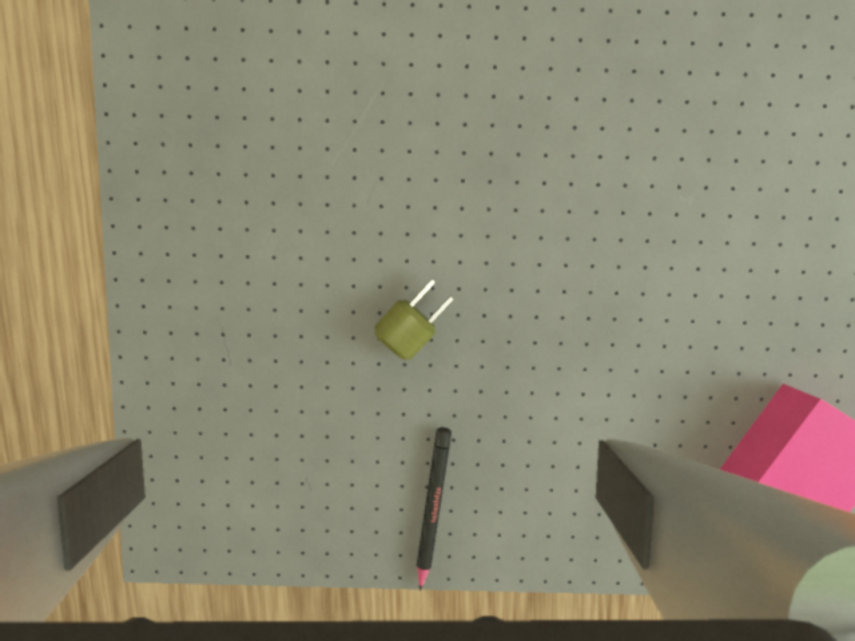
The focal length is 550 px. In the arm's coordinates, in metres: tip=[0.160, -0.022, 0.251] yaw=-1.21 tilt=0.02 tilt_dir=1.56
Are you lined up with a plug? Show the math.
Plug: pixel (406, 326)
Spot straight below the gripper: (402, 337)
Error right in the image ≈ 0.002 m
Error up in the image ≈ 0.006 m
Image right, in the arm's axes = (cos(yaw), sin(yaw)) = (cos(-1.21), sin(-1.21)) = (0.353, -0.936)
Image up, in the arm's axes = (-sin(yaw), cos(yaw)) = (0.936, 0.353)
Move = error right * image right + error up * image up = 0.002 * (0.353, -0.936) + 0.006 * (0.936, 0.353) = (0.006, 0.000) m
Goal = tip + move = (0.160, -0.022) + (0.006, 0.000) = (0.166, -0.022) m
Length of the move = sqrt(0.006^2 + 0.000^2) = 0.006 m
Lined up (within 0.02 m)? 0.006 < 0.02, so yes
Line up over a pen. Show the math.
Pen: pixel (433, 502)
Spot straight below the gripper: (402, 337)
Error right in the image ≈ 0.016 m
Error up in the image ≈ -0.094 m
Image right, in the arm's axes = (cos(yaw), sin(yaw)) = (cos(-1.21), sin(-1.21)) = (0.353, -0.936)
Image up, in the arm's axes = (-sin(yaw), cos(yaw)) = (0.936, 0.353)
Move = error right * image right + error up * image up = 0.016 * (0.353, -0.936) + (-0.094) * (0.936, 0.353) = (-0.082, -0.048) m
Goal = tip + move = (0.160, -0.022) + (-0.082, -0.048) = (0.078, -0.070) m
Length of the move = sqrt((-0.082)^2 + (-0.048)^2) = 0.095 m
Lined up before moving (within 0.02 m)? 0.095 >= 0.02, so no
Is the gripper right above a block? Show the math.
Block: pixel (800, 449)
Spot straight below the gripper: (402, 337)
Error right in the image ≈ 0.199 m
Error up in the image ≈ -0.054 m
Image right, in the arm's axes = (cos(yaw), sin(yaw)) = (cos(-1.21), sin(-1.21)) = (0.353, -0.936)
Image up, in the arm's axes = (-sin(yaw), cos(yaw)) = (0.936, 0.353)
Move = error right * image right + error up * image up = 0.199 * (0.353, -0.936) + (-0.054) * (0.936, 0.353) = (0.020, -0.205) m
Goal = tip + move = (0.160, -0.022) + (0.020, -0.205) = (0.180, -0.227) m
Length of the move = sqrt(0.020^2 + (-0.205)^2) = 0.206 m
Lined up (within 0.02 m)? 0.206 >= 0.02, so no
